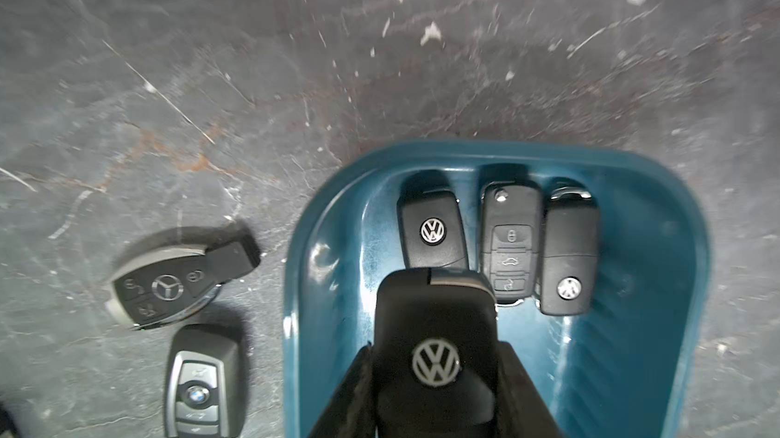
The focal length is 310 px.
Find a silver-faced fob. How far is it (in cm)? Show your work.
Position in the image: (172, 280)
Endpoints: (106, 305), (255, 255)
Apparent span = √((255 - 106)² + (305 - 255)²) = 157 px
Real span ≈ 7.6 cm
Depth = focal length × real span / apparent span = 310 × 7.6 / 157 = 15.0 cm
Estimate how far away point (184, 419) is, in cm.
16.8
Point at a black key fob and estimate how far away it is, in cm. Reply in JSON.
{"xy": [205, 384], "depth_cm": 16.4}
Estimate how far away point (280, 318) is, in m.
0.180
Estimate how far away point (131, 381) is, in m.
0.178
